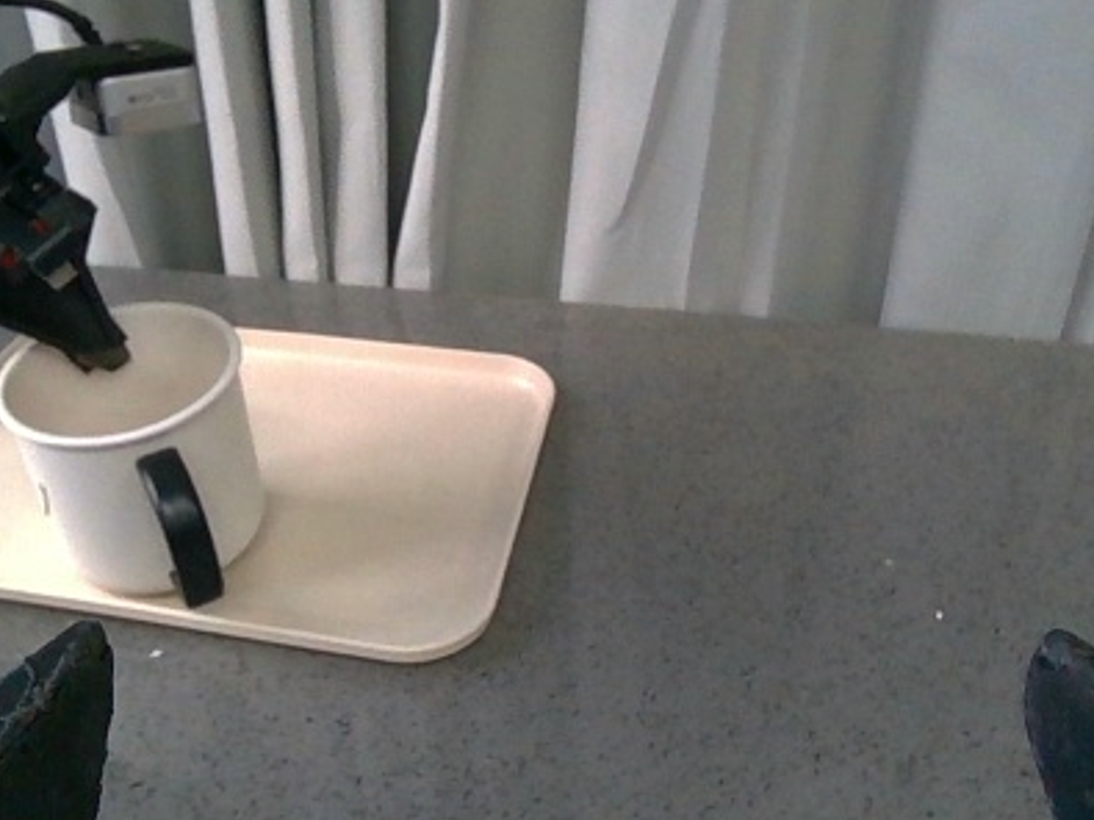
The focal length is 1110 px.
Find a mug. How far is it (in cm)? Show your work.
Location: (137, 452)
Endpoints: (42, 501), (246, 422)
Apparent size = √((246 − 42)² + (501 − 422)²) = 219 px
True size ≈ 8.4 cm
Distance = focal length × true size / apparent size = 1110 × 8.4 / 219 = 42.6 cm
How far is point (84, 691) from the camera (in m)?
0.09
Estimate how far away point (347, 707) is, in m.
0.41
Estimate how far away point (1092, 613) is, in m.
0.45
